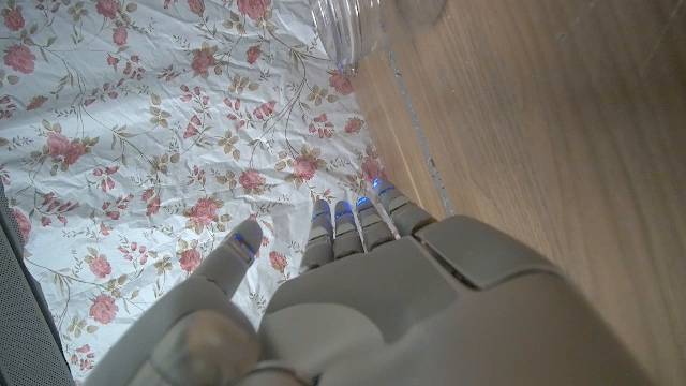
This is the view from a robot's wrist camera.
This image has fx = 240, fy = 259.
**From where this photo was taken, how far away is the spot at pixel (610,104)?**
10.8 cm.

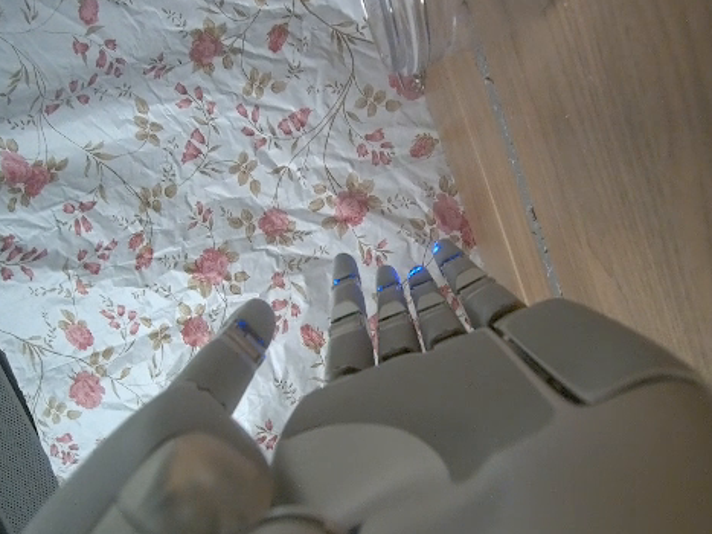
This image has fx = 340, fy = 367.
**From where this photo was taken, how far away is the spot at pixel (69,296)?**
59.9 cm.

